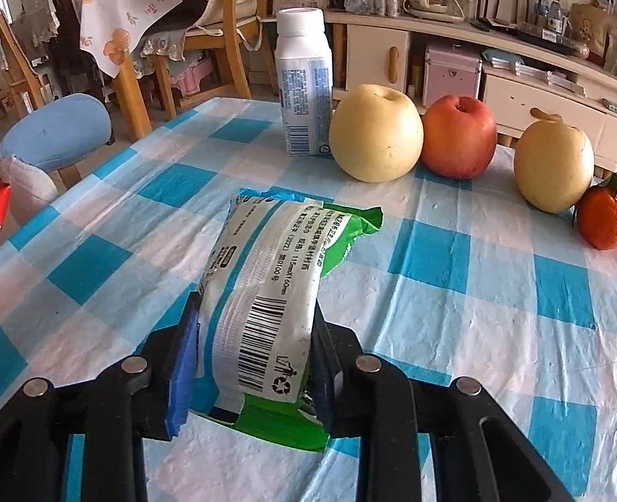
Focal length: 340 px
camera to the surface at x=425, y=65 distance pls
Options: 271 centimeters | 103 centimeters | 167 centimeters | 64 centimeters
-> 103 centimeters
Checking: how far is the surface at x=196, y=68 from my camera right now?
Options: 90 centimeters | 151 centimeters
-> 151 centimeters
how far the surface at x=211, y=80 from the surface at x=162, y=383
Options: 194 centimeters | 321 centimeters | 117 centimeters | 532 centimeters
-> 194 centimeters
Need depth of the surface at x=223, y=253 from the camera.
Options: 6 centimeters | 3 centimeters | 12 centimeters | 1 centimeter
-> 12 centimeters
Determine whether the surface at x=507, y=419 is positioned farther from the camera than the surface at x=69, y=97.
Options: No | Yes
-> No
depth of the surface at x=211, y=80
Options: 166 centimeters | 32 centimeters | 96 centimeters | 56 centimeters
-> 166 centimeters
